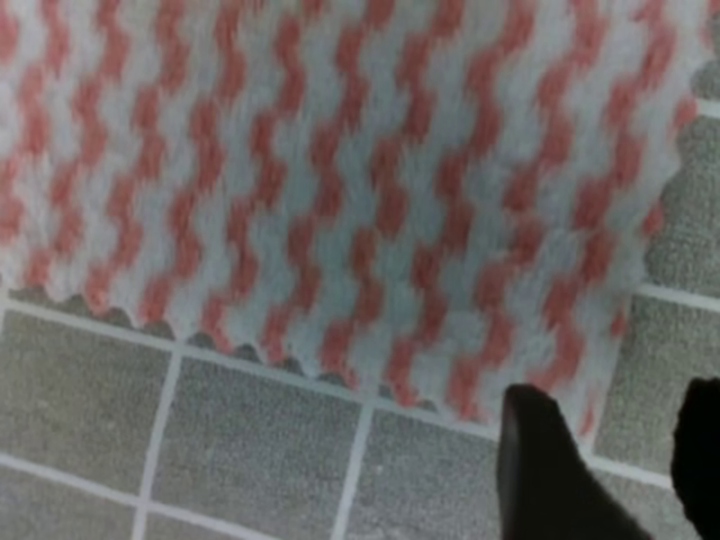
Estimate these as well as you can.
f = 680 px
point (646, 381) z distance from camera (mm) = 154
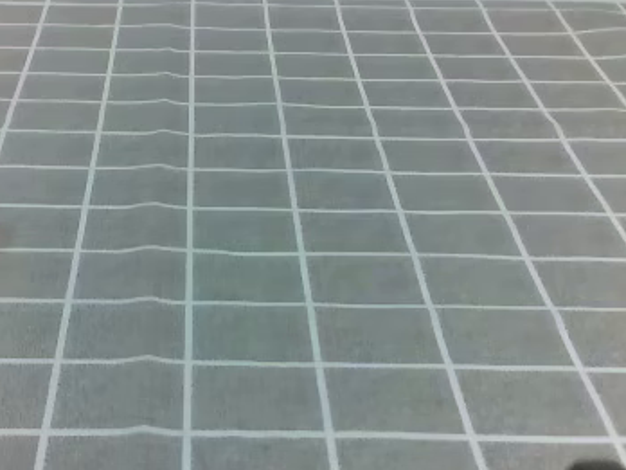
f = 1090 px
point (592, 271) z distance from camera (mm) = 474
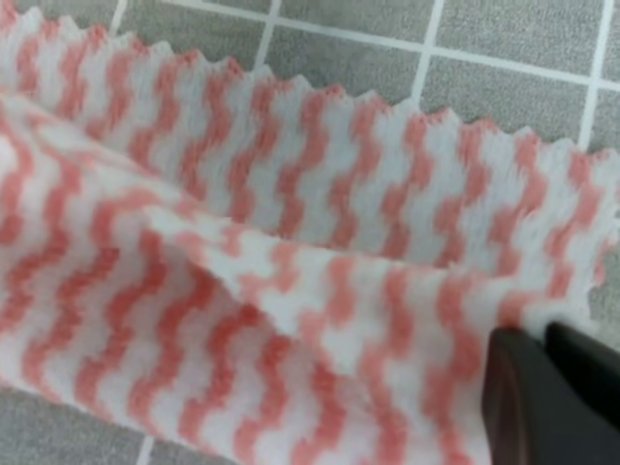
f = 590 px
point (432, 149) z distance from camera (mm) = 174
